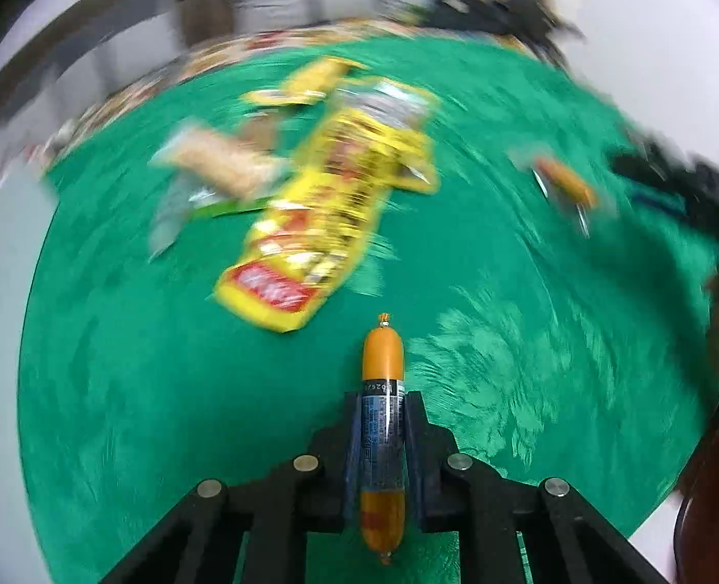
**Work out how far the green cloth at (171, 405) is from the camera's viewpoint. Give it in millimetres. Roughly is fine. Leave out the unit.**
140

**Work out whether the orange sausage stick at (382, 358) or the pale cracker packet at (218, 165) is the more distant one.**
pale cracker packet

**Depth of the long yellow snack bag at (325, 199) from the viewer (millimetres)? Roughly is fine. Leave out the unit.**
184

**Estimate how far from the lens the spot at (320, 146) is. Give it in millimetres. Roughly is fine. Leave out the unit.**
201

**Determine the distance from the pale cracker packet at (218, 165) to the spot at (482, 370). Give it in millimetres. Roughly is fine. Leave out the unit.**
219

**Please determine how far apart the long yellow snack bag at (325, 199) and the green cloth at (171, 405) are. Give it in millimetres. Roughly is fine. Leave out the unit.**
146

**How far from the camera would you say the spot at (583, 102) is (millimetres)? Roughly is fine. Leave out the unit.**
363

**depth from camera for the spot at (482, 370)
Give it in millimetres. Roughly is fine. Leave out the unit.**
146

